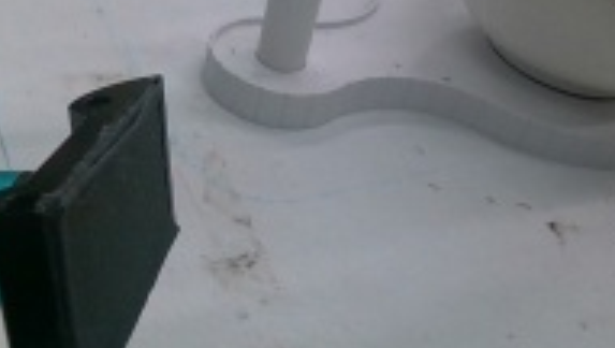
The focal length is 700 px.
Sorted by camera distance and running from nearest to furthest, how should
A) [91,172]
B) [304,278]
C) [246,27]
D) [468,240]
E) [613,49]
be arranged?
1. [91,172]
2. [304,278]
3. [468,240]
4. [613,49]
5. [246,27]

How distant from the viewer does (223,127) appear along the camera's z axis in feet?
0.857

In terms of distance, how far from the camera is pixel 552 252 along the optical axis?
24.8cm

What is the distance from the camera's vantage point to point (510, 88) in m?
0.303

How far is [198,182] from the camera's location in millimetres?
236

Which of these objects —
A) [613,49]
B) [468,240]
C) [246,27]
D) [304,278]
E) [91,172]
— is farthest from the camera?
[246,27]

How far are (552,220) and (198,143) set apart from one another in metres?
0.134

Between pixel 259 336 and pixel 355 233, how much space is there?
54 millimetres

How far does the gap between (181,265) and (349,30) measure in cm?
15.0

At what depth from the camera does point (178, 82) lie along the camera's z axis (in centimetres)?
27.6

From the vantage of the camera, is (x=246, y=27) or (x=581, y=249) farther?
(x=246, y=27)

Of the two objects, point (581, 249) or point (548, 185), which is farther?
point (548, 185)

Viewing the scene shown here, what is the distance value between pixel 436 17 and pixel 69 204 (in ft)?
0.976

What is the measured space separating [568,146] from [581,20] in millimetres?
55

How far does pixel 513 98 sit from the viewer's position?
0.975 ft

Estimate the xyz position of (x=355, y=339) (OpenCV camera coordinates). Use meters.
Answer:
(0.014, 0.046, 0.201)

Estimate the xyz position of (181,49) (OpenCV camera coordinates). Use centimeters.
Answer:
(-5.3, -5.3, 29.5)

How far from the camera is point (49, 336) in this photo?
2.94 inches

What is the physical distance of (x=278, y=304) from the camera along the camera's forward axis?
205 millimetres

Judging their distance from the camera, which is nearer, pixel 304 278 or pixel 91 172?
pixel 91 172

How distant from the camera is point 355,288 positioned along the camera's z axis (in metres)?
0.215

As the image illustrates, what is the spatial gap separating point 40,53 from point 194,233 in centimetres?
10.8

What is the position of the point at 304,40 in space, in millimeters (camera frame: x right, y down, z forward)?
(-1, -52, 270)
